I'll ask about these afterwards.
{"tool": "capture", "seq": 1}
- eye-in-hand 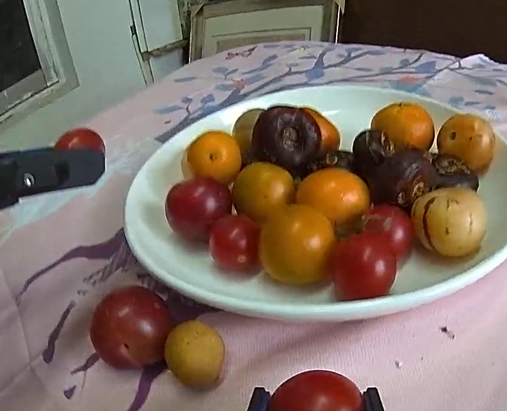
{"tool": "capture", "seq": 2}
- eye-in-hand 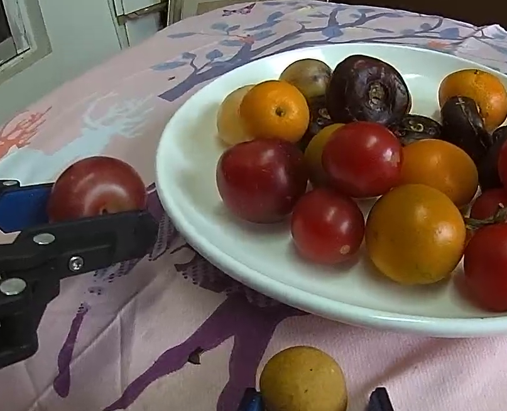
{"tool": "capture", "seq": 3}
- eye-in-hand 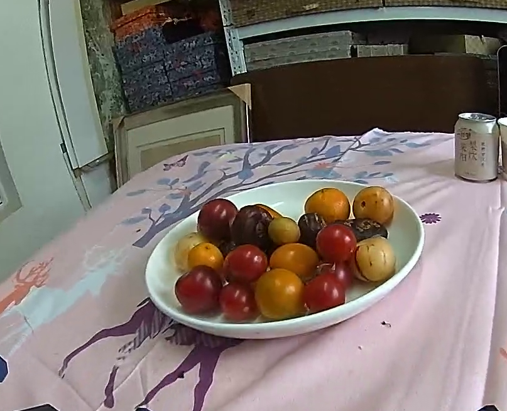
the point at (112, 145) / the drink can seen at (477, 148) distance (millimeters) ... 1591
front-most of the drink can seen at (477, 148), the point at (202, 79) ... drink can seen at (477, 148)
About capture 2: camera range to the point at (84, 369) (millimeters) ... 142
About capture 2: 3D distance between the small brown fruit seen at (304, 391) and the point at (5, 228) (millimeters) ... 137
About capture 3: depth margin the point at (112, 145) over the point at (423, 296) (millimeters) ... 1438
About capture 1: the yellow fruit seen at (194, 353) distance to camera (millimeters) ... 151
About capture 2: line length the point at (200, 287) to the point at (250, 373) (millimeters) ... 48
